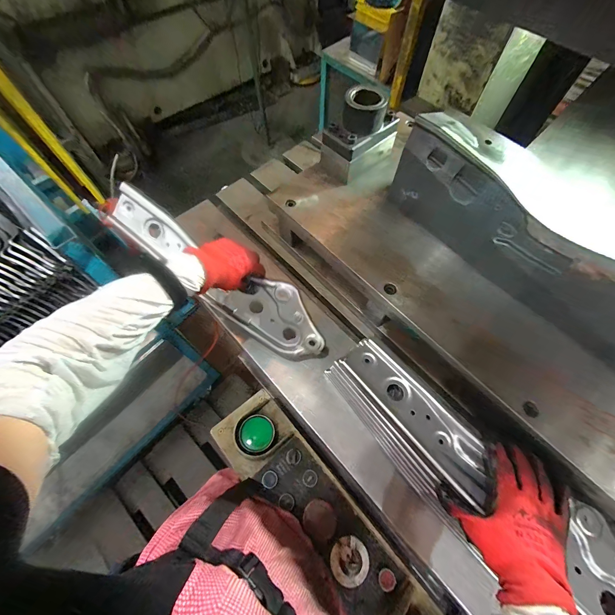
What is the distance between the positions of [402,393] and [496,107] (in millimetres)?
938

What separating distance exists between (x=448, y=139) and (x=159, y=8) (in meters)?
2.327

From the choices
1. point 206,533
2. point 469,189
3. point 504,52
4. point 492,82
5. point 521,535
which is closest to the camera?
point 521,535

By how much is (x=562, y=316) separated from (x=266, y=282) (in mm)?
443

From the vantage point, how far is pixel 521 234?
0.401 metres

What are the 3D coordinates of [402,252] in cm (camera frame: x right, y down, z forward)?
(16.4, -9.5, 50.0)

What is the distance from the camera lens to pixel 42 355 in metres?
0.280

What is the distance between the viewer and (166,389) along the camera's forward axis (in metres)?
1.275

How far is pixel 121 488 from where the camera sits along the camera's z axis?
1.230 meters

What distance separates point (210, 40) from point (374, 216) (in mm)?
2383

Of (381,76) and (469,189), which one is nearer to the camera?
(469,189)

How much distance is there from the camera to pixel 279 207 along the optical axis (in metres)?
0.562

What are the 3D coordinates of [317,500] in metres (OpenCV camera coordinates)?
(0.020, 0.363, 0.546)

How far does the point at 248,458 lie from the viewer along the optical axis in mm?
589

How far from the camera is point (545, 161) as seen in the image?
2.868 ft

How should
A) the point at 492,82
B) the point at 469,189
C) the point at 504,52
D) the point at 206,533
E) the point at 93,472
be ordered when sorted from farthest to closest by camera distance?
the point at 93,472, the point at 492,82, the point at 504,52, the point at 469,189, the point at 206,533

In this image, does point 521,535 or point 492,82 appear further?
point 492,82

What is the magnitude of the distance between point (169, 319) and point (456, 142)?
0.795 metres

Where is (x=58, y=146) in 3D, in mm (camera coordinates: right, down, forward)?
(-452, -291, 526)

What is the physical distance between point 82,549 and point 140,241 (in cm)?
133.8

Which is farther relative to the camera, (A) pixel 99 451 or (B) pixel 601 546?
(A) pixel 99 451

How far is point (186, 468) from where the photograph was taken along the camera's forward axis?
1303mm

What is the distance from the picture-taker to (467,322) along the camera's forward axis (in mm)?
471
